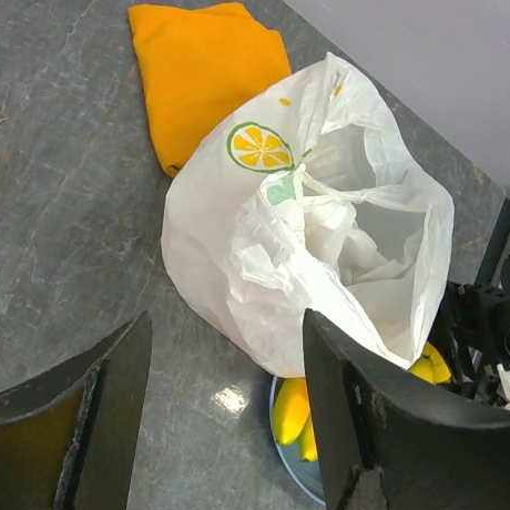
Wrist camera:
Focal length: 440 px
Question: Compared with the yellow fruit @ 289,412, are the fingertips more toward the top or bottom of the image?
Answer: top

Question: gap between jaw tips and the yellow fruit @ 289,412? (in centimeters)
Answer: 29.5cm

